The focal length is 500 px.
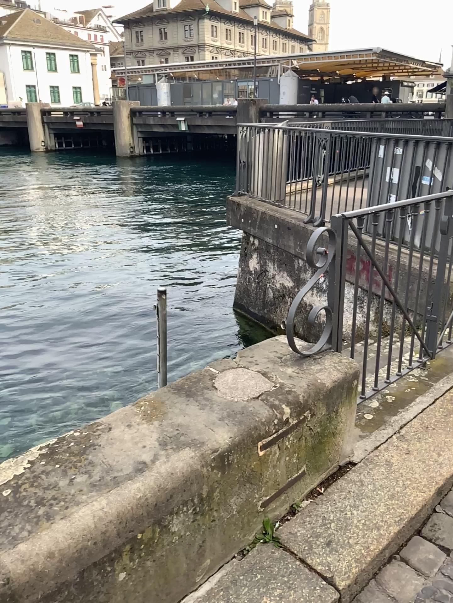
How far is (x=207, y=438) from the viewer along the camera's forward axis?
159 centimetres

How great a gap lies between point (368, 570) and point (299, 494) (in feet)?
1.14

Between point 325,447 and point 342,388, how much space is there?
0.84 feet

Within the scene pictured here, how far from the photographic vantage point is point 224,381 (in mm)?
1899

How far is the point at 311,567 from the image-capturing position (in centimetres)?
167

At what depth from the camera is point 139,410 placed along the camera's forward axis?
1.71 m

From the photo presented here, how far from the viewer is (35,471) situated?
4.65ft

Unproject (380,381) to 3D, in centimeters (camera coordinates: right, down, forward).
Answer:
(86, 48, 279)

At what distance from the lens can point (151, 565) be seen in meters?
1.44

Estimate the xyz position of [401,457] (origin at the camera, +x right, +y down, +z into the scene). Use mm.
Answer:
(766, 708, 2195)

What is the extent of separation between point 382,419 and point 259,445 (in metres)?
1.01

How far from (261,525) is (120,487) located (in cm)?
66

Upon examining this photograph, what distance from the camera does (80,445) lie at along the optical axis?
1.53m

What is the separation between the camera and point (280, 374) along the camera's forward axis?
1.97m

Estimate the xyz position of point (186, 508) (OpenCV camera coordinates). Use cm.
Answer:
(-12, 64, 150)

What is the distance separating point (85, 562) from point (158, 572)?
303mm

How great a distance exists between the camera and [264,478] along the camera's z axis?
177 centimetres
